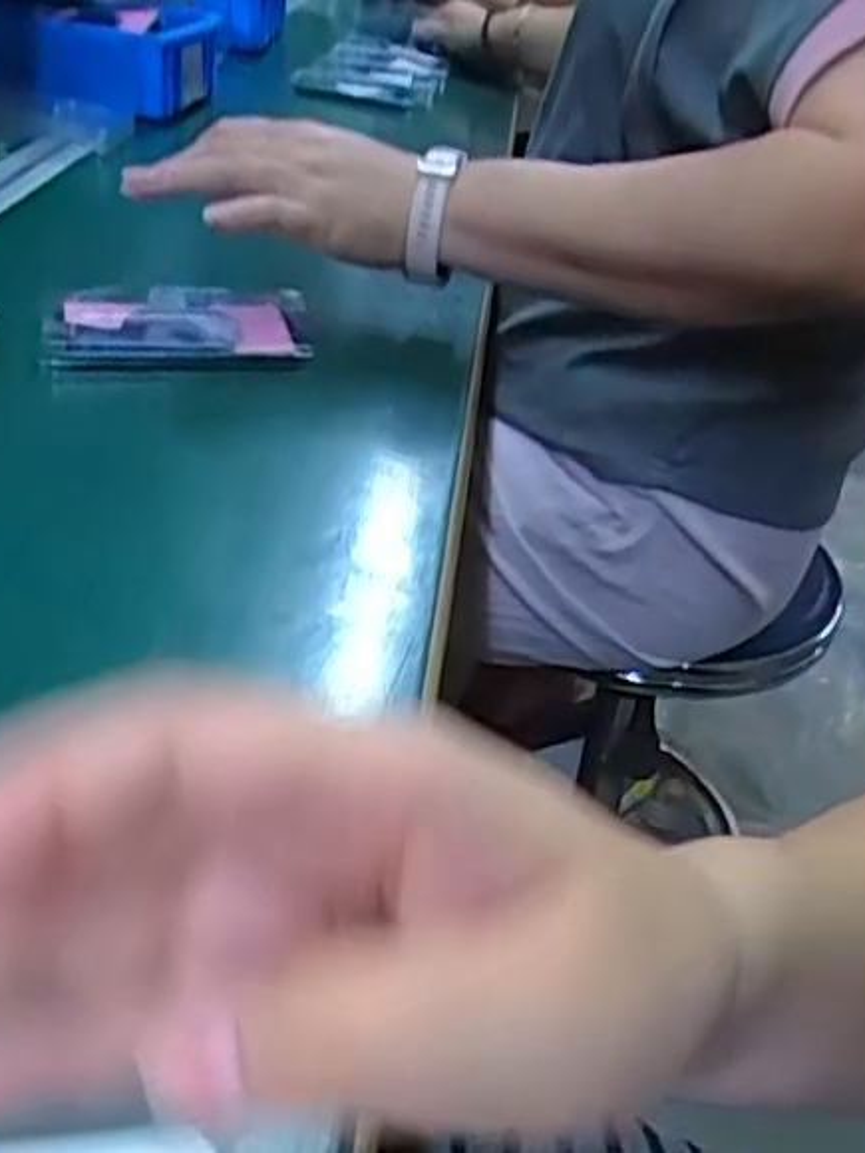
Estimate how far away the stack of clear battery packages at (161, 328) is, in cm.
54.8
